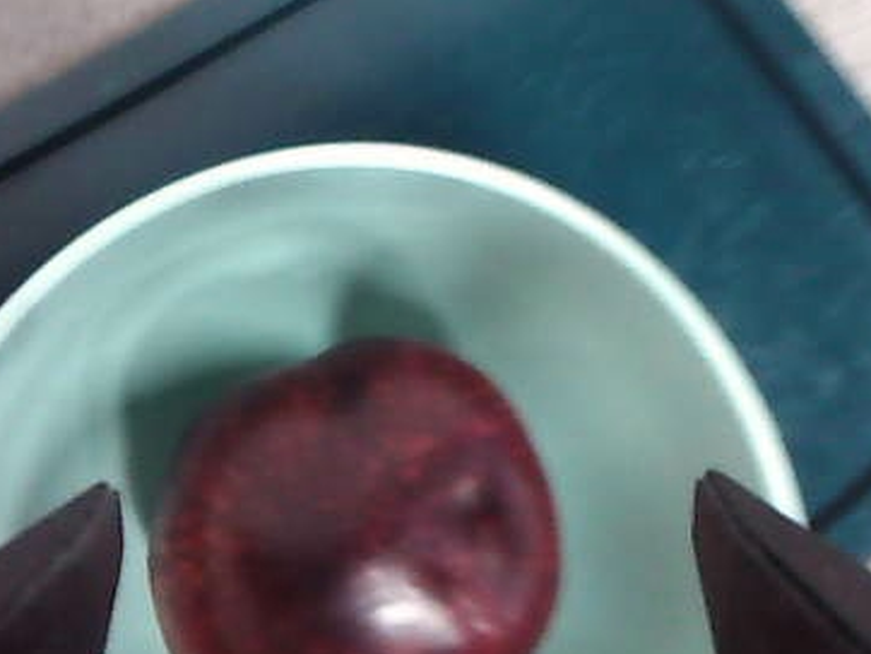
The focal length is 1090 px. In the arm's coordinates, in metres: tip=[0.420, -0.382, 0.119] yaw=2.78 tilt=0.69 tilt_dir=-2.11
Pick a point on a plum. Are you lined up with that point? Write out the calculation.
Plum: at (354, 544)
Where the gripper would land if lowered vertically: (392, 525)
Gap right in the picture ≈ -0.005 m
Gap up in the picture ≈ -0.002 m
Picture right, in the arm's axes = (cos(yaw), sin(yaw)) = (cos(2.78), sin(2.78)) = (-0.935, 0.354)
Picture up, in the arm's axes = (-sin(yaw), cos(yaw)) = (-0.354, -0.935)
Move = gap right · picture right + gap up · picture up = -0.005 · (-0.935, 0.354) + (-0.002) · (-0.354, -0.935) = (0.005, 0.000) m
Target = tip + move = (0.420, -0.382) + (0.005, 0.000) = (0.425, -0.382) m
Length of the move = √(0.005² + 0.000²) = 0.005 m
Lined up (within 0.02 m)? 0.005 < 0.02, so yes
